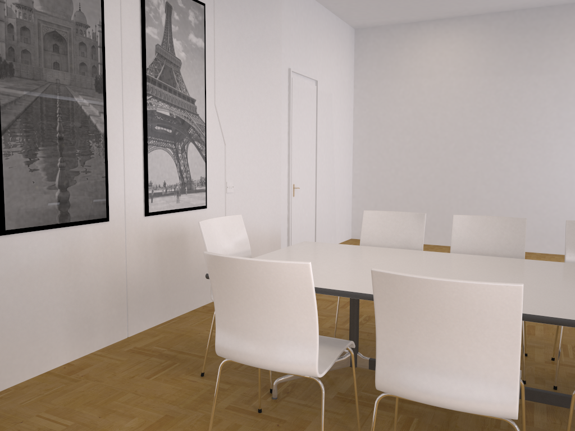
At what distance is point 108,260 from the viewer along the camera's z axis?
136 inches

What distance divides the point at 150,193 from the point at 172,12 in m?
1.44

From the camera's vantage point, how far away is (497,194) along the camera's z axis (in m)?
7.45

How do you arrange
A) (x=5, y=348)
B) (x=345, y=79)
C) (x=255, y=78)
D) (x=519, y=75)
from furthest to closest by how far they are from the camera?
(x=345, y=79), (x=519, y=75), (x=255, y=78), (x=5, y=348)

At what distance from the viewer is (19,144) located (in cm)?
282

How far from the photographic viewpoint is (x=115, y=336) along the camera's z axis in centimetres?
356

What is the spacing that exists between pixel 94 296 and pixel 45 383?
63 cm

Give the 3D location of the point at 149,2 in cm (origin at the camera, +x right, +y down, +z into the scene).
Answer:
(-102, -150, 368)

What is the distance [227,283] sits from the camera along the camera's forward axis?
2000mm

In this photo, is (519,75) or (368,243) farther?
(519,75)

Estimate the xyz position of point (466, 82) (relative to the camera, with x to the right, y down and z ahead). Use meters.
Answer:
(2.71, -1.86, 7.52)

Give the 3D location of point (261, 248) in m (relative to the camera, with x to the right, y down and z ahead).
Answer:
(-0.28, 0.48, 5.40)

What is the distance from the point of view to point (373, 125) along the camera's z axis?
8.22 meters

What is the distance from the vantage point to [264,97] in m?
5.31

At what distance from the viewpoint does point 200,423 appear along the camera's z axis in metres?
2.46

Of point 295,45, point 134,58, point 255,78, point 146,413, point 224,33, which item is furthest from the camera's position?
point 295,45

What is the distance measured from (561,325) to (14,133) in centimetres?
284

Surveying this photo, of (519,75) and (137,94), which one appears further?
(519,75)

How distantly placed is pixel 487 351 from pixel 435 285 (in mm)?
280

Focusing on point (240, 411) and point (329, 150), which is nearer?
point (240, 411)

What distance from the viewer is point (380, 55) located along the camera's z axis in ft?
26.5

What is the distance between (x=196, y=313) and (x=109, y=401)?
1576mm

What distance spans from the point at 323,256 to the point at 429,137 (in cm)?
538
